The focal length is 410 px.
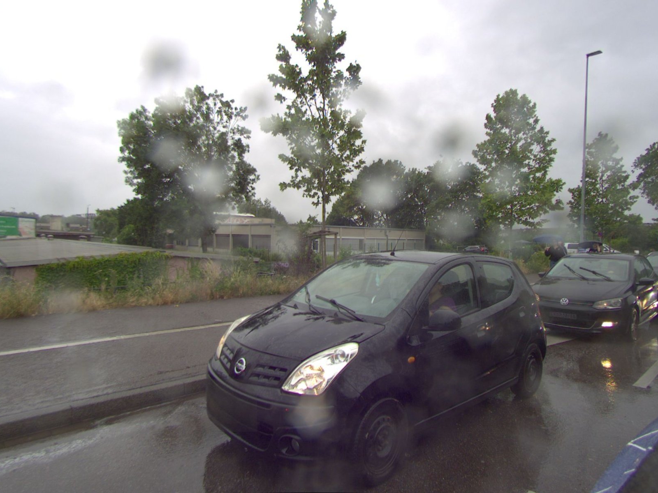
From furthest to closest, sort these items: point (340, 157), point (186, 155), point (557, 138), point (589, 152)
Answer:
point (186, 155) > point (589, 152) > point (557, 138) > point (340, 157)

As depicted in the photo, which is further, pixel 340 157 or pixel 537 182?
pixel 537 182

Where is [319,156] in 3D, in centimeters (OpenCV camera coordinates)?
(-30, -273, 1277)

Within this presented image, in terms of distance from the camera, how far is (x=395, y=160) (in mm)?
76714

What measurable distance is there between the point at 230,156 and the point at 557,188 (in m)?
27.1

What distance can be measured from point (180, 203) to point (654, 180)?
5373 centimetres

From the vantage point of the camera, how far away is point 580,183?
28.5 m

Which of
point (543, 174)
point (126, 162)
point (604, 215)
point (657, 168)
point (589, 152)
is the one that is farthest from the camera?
point (657, 168)

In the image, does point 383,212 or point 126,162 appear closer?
point 126,162

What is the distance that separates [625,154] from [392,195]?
46729 mm

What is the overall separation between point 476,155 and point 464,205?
145 ft

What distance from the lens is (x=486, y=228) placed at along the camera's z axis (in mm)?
64829

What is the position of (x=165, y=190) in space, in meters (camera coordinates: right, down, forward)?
(-13.10, -4.31, 32.21)

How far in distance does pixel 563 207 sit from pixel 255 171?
2592cm

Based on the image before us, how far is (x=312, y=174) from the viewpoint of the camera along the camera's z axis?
492 inches

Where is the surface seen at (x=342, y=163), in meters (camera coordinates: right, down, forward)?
(0.37, -2.21, 11.25)

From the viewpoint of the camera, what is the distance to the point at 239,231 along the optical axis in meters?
52.1

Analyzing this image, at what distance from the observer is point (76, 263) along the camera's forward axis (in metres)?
16.8

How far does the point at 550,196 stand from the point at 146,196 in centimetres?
2677

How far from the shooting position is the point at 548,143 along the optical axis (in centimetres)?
1980

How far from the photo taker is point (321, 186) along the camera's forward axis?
12993 millimetres

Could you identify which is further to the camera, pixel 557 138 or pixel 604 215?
pixel 604 215

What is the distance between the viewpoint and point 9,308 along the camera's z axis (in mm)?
6415
